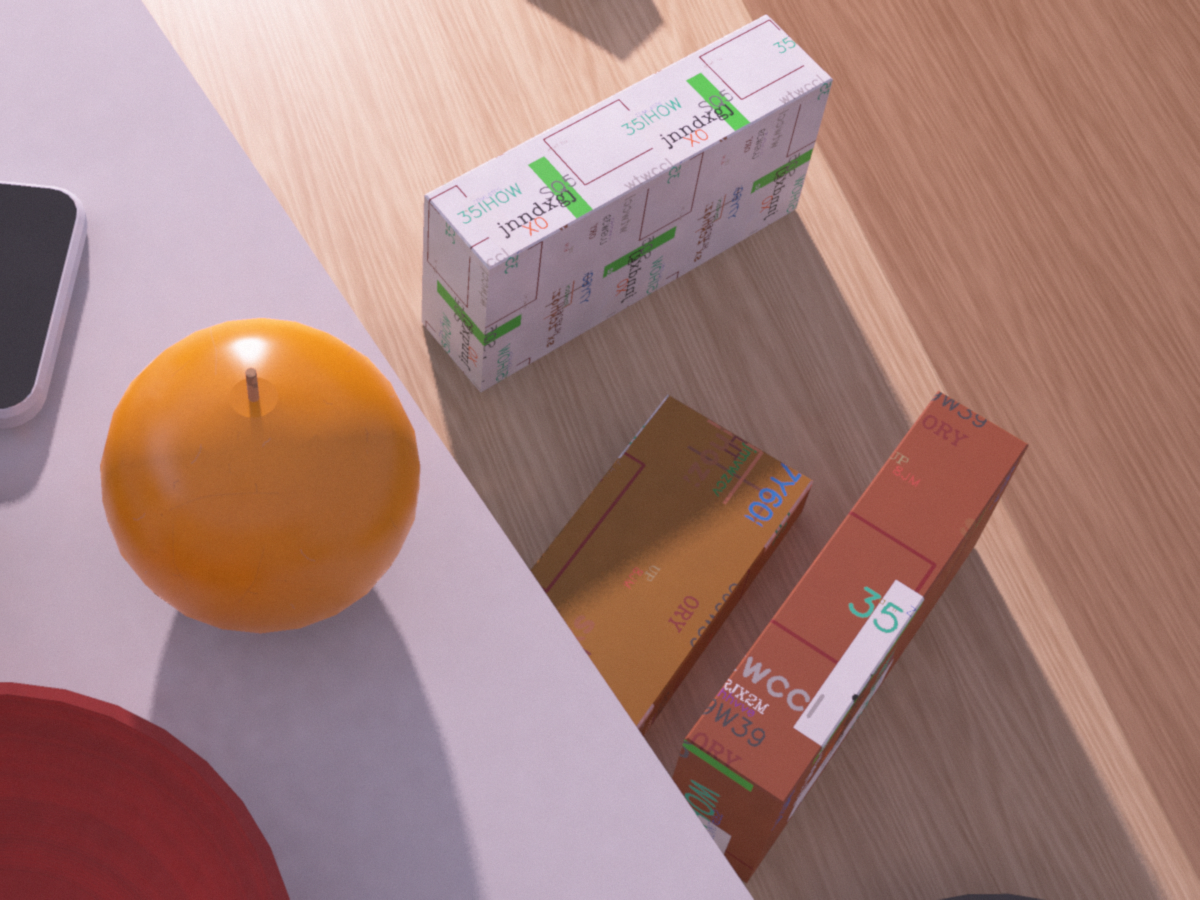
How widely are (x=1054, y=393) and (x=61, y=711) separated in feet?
4.56

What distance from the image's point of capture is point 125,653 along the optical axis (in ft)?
1.57

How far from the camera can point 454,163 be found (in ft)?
2.83

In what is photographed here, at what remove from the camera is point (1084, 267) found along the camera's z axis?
5.891ft

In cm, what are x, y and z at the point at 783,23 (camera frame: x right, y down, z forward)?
(18.0, -41.9, 192.0)

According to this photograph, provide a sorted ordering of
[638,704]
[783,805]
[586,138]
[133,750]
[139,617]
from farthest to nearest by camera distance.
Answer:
[586,138] > [638,704] > [783,805] > [139,617] > [133,750]

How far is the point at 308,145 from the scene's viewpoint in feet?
2.82

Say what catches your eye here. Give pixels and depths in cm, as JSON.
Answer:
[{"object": "box", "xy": [618, 200], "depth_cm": 75.2}]

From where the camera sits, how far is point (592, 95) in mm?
889

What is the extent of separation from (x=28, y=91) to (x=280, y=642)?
0.19m

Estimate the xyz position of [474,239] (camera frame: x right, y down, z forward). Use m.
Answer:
(-0.047, -0.079, 0.734)

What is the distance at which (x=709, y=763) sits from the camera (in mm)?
646

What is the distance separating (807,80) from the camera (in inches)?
31.11

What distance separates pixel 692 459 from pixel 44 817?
36.5 centimetres

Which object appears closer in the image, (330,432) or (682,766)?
(330,432)

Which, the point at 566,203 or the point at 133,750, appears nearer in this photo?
the point at 133,750

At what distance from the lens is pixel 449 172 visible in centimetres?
85.8
